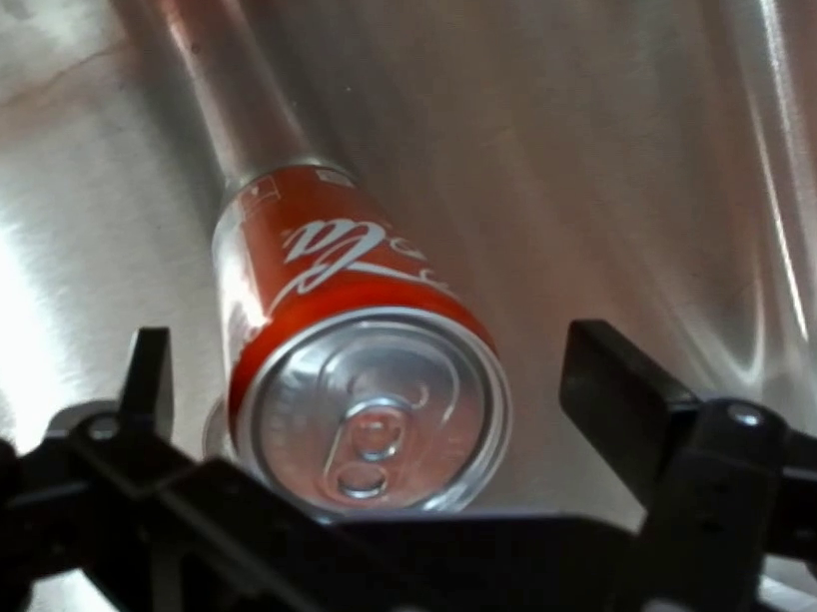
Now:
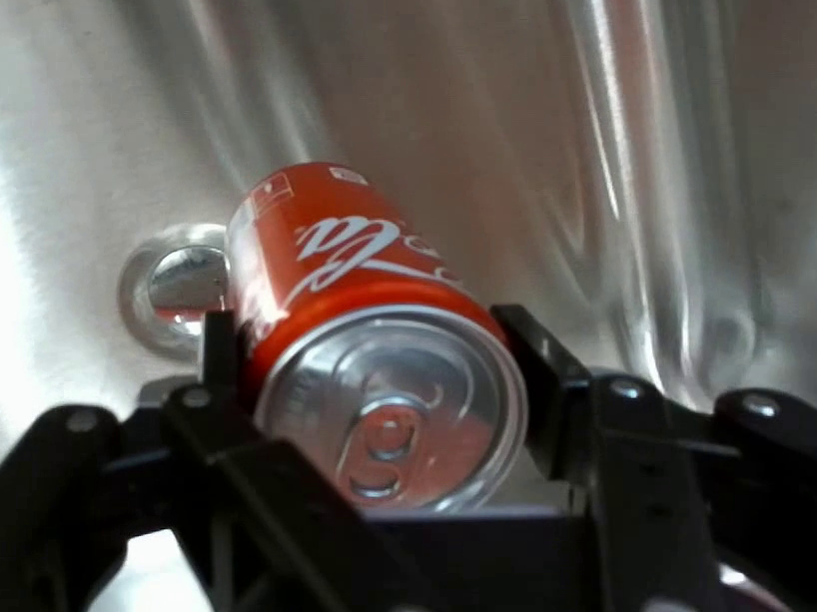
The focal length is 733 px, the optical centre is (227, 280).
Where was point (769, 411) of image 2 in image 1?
on the gripper
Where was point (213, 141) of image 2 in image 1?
hidden
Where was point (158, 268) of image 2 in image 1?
hidden
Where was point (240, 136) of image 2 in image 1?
hidden
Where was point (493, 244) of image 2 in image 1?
hidden
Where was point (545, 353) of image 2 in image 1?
on the gripper
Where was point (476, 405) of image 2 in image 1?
moved
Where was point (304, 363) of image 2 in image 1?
moved
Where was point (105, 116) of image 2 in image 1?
[189, 249]
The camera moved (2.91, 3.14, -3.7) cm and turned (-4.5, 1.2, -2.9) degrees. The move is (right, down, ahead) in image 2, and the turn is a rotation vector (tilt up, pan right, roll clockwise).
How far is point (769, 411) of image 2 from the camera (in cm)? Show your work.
In image 1: it moves with the camera, so can't triangulate
Estimated depth ≈ 11.4 cm
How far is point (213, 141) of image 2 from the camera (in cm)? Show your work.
In image 1: hidden, so can't triangulate
Estimated depth ≈ 27.4 cm
